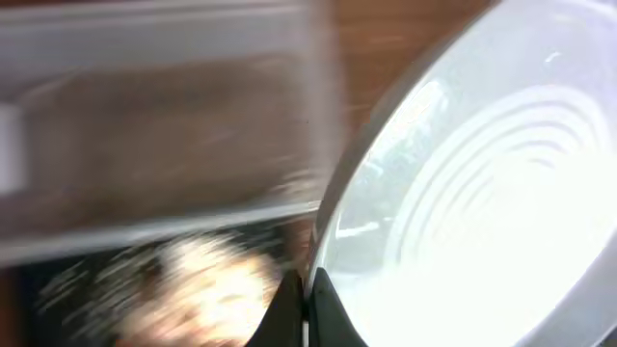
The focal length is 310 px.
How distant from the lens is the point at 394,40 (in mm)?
382

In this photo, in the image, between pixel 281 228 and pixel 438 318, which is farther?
pixel 281 228

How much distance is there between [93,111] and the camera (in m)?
0.338

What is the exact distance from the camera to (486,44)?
0.330ft

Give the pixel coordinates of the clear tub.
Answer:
(145, 125)

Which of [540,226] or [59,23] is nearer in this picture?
[540,226]

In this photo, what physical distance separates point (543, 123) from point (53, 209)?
0.424 metres

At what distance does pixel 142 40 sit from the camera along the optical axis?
0.302m

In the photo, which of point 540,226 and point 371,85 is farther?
point 371,85

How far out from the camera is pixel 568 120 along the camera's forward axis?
123 mm

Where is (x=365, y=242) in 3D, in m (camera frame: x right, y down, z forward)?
(0.020, 0.024, 0.112)

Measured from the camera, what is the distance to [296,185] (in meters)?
0.362

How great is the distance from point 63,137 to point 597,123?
0.435m

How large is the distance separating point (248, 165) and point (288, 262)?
120 millimetres

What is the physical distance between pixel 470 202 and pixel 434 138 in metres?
0.035

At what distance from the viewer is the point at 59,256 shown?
329mm

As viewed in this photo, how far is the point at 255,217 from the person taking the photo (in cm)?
35.5

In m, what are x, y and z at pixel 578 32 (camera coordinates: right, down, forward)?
(0.095, -0.050, 0.109)
